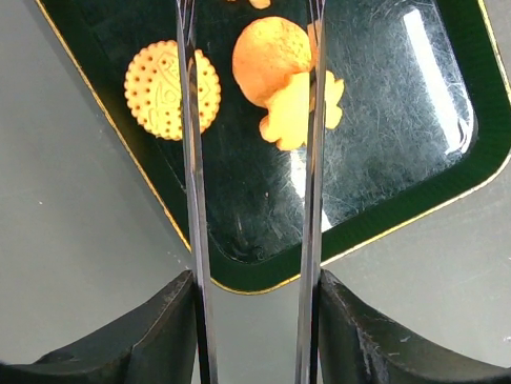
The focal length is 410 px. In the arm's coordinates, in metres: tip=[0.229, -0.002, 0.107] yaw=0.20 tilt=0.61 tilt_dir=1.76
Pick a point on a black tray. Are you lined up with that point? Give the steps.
Black tray: at (427, 129)
Where the gripper would land, going straight down: (256, 220)
Offset right in the image ≈ 0.094 m
Offset up in the image ≈ 0.050 m
Image right, in the arm's axes = (cos(yaw), sin(yaw)) = (cos(0.20), sin(0.20)) = (0.980, 0.199)
Image up, in the arm's axes = (-sin(yaw), cos(yaw)) = (-0.199, 0.980)
Move = offset right × image right + offset up × image up = 0.094 × (0.980, 0.199) + 0.050 × (-0.199, 0.980) = (0.082, 0.068) m
New position = tip + move = (0.229, -0.002) + (0.082, 0.068) = (0.311, 0.066) m
Length of the move = √(0.082² + 0.068²) = 0.107 m
Lined up (within 0.02 m)? 0.107 ≥ 0.02, so no
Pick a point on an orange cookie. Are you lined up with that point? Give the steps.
Orange cookie: at (272, 48)
Where the gripper would land, going straight down: (256, 220)
Offset right in the image ≈ 0.008 m
Offset up in the image ≈ 0.090 m
Image right, in the arm's axes = (cos(yaw), sin(yaw)) = (cos(0.20), sin(0.20)) = (0.980, 0.199)
Image up, in the arm's axes = (-sin(yaw), cos(yaw)) = (-0.199, 0.980)
Move = offset right × image right + offset up × image up = 0.008 × (0.980, 0.199) + 0.090 × (-0.199, 0.980) = (-0.010, 0.090) m
New position = tip + move = (0.229, -0.002) + (-0.010, 0.090) = (0.219, 0.088) m
Length of the move = √((-0.010)² + 0.090²) = 0.091 m
Lined up (within 0.02 m)? 0.091 ≥ 0.02, so no
